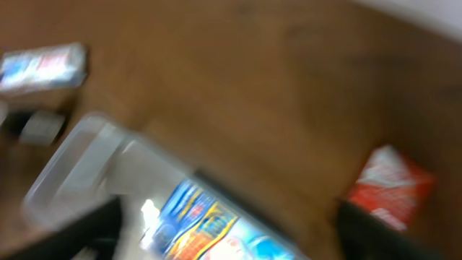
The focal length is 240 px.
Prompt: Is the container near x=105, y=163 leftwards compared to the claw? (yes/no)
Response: Yes.

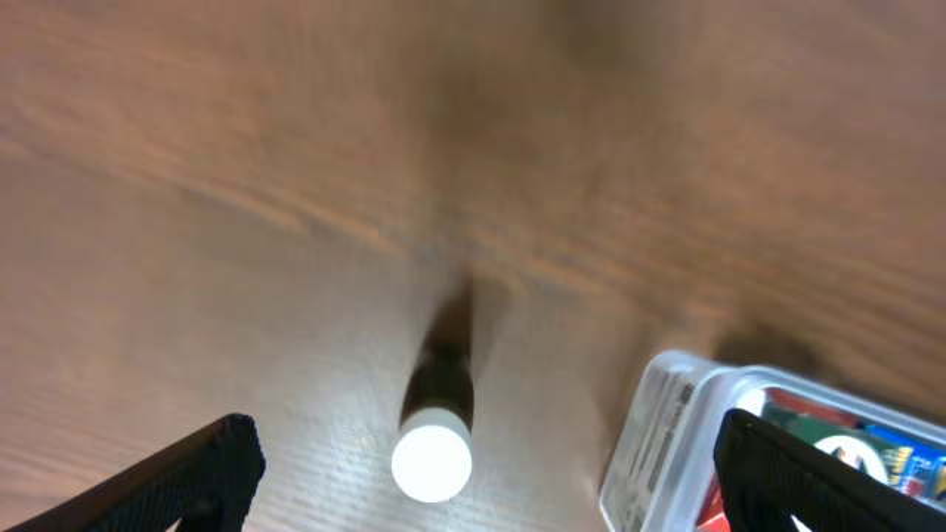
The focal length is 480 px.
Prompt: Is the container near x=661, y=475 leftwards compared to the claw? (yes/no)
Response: No.

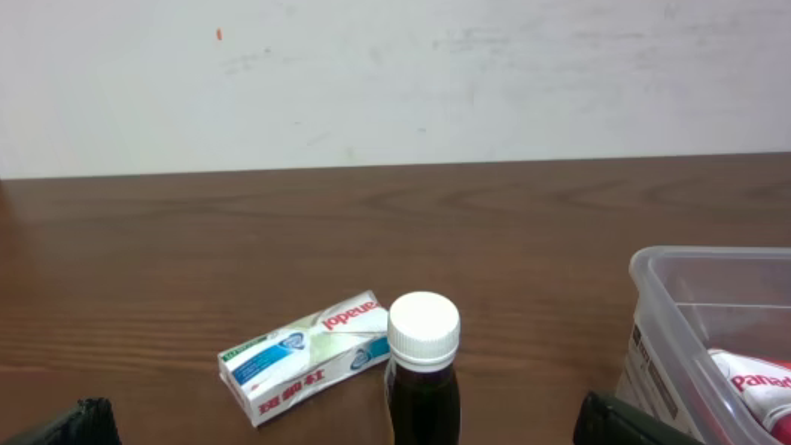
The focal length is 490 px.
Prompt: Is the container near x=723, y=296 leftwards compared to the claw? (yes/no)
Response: No.

